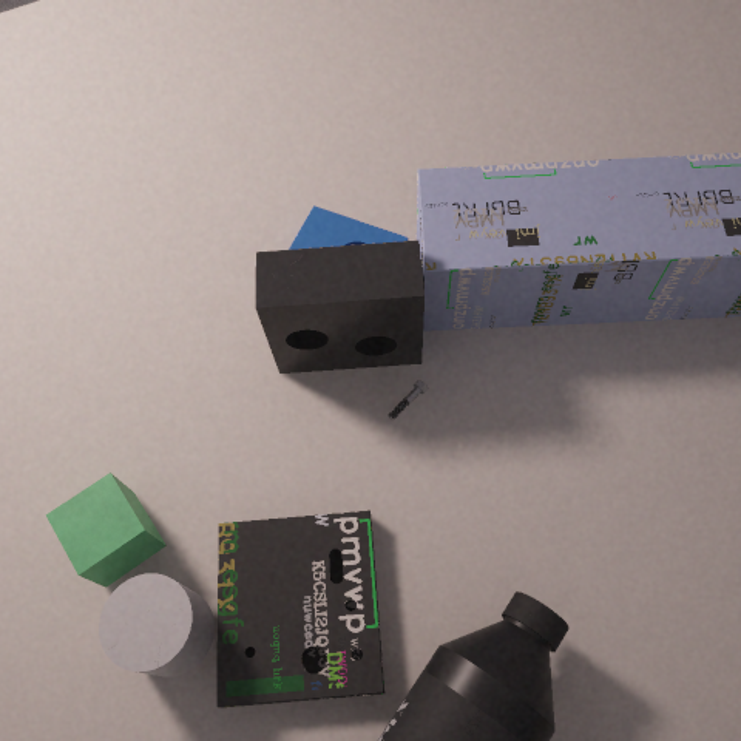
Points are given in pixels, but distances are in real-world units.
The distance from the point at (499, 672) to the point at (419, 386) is 17.3 centimetres.
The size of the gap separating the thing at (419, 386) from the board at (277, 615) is 5.8 centimetres.
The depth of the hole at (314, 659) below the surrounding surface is 1.0 centimetres.
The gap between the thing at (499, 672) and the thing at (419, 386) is 12.2 centimetres.
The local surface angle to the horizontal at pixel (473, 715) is 7 deg.
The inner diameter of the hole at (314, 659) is 1.3 centimetres.
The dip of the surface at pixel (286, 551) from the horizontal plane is 0 deg.
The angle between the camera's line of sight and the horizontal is 65 deg.
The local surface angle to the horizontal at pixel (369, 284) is 0 deg.
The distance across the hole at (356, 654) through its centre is 0.6 centimetres.
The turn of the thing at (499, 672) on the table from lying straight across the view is 54 deg.
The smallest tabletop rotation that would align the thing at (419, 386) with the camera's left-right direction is 47 deg.
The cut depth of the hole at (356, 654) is 0.5 centimetres.
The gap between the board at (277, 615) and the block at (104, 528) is 3.3 centimetres.
